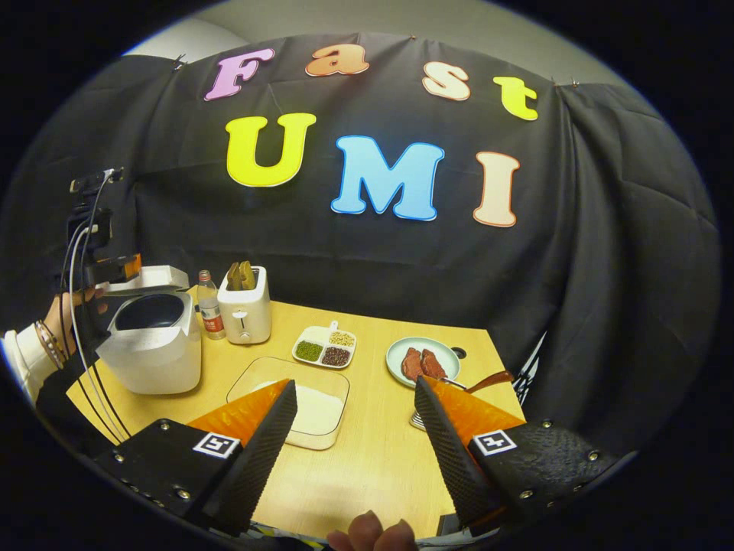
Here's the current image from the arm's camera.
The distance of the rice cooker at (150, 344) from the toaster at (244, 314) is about 10.5 inches.
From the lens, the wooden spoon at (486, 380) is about 14.4 inches away.
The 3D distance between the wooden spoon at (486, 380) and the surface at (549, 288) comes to 26.4 inches.
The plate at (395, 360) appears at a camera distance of 23.8 inches.
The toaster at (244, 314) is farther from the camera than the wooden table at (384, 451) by 7.9 inches.
